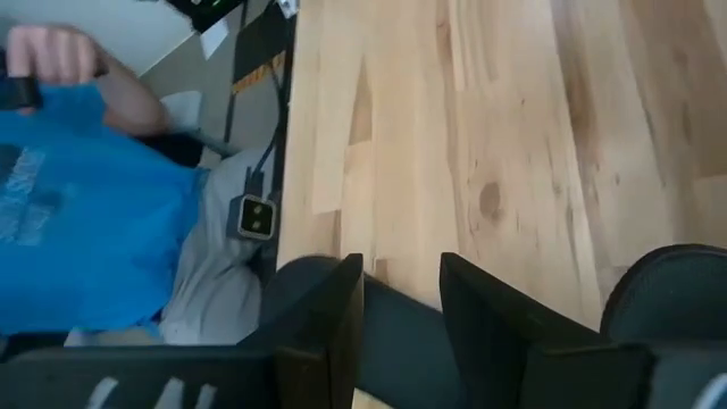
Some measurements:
What depth would a depth sensor at the camera report for the blue shirt at pixel (78, 227)? -> 0.718 m.
Given 0.5 m, is the spot at pixel (378, 135) nearer the camera than that? -> Yes.
What depth does the camera see the spot at pixel (590, 57) at? -> 0.273 m.
Is it the spot at pixel (705, 176) or the spot at pixel (356, 58) that's farther from the camera? -> The spot at pixel (356, 58).
The spot at pixel (185, 75) further away than the spot at pixel (340, 90)? -> Yes.
Guess how far the spot at pixel (186, 224) is from the lens. -> 0.896 m.
